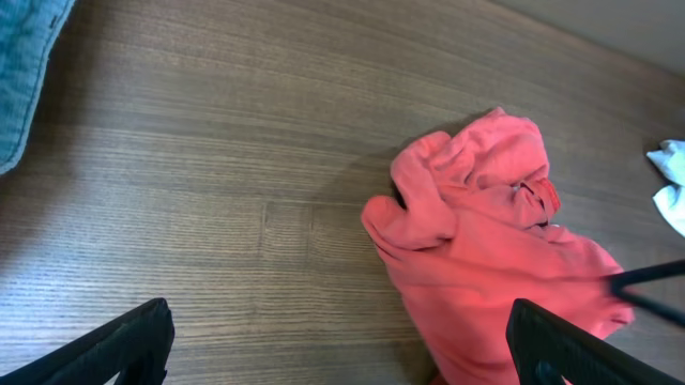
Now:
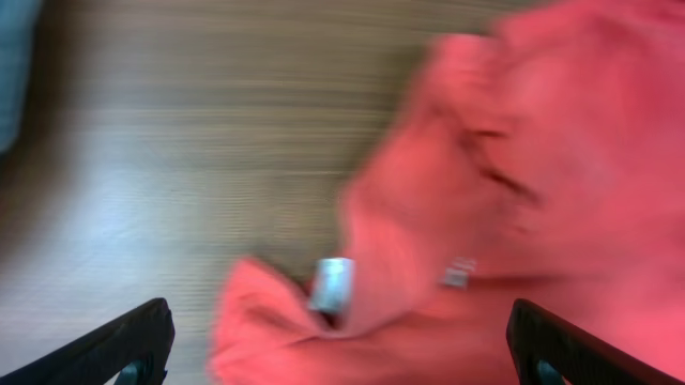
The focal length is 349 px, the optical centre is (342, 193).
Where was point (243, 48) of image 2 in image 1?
[243, 91]
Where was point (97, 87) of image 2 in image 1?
[106, 109]
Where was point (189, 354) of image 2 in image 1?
[182, 363]
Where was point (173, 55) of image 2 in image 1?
[181, 88]
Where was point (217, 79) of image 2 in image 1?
[220, 114]
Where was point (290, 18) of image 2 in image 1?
[284, 71]
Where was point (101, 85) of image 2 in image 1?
[109, 107]
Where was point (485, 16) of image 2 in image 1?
[433, 89]
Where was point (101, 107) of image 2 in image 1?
[108, 128]
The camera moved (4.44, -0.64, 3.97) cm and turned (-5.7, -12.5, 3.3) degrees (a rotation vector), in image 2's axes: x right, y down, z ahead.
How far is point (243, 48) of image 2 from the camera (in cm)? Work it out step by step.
Same point in image 1: (243, 91)
Lens distortion: small
Corrected for the turn = (243, 91) rotated by (5.7, 12.5, -3.3) degrees = (313, 61)
Shift in x = 313 - 243 = 70 px
Pixels from centre = 313 - 342 = -29 px
Depth = (focal length · move right - pixels from centre · move ahead) / shift = (349 · 4.44 - (-29) · 3.97) / 70 = (1549.56 - (-115.13)) / 70 = 1664.69 / 70 = 23.8 cm
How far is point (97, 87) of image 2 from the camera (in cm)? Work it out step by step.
Same point in image 1: (106, 109)
Lens distortion: small
Corrected for the turn = (106, 109) rotated by (5.7, 12.5, -3.3) degrees = (195, 94)
Shift in x = 195 - 97 = 98 px
Pixels from centre = 195 - 342 = -147 px
Depth = (focal length · move right - pixels from centre · move ahead) / shift = (349 · 4.44 - (-147) · 3.97) / 98 = (1549.56 - (-583.59)) / 98 = 2133.15 / 98 = 21.8 cm
